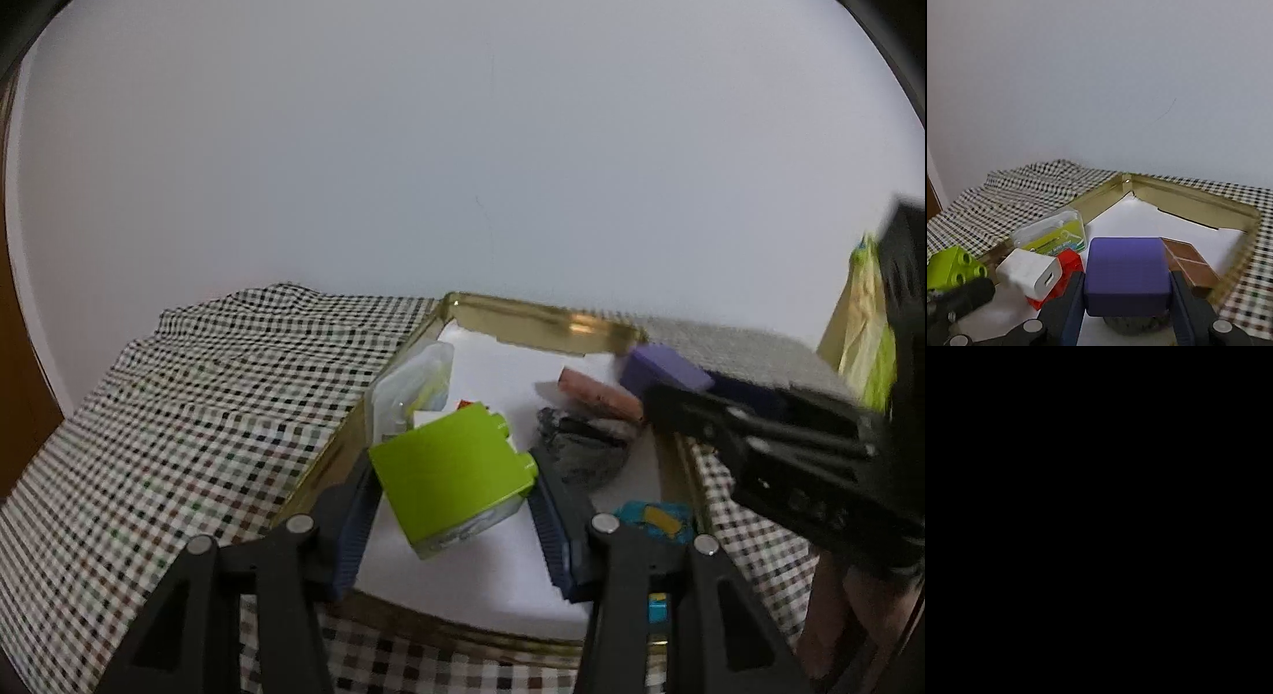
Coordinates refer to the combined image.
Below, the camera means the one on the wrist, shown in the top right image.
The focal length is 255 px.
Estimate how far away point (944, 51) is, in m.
0.68
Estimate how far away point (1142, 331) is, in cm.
21.1
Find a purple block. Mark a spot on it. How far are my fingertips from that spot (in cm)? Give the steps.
Where the fingertips would meet: pixel (1126, 281), depth ≈ 12.9 cm
Purple block: pixel (1127, 276), depth ≈ 11.6 cm
Forward = object depth - fingertip depth = 11.6 - 12.9 = -1.3 cm
Right of the fingertips ≈ 0.0 cm
Down from the fingertips ≈ -0.6 cm
Straight-line distance = √(forward² + right² + down²) = √((-1.3)² + 0.0² + (-0.6)²) = 1.4 cm
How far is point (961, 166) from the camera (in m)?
1.03
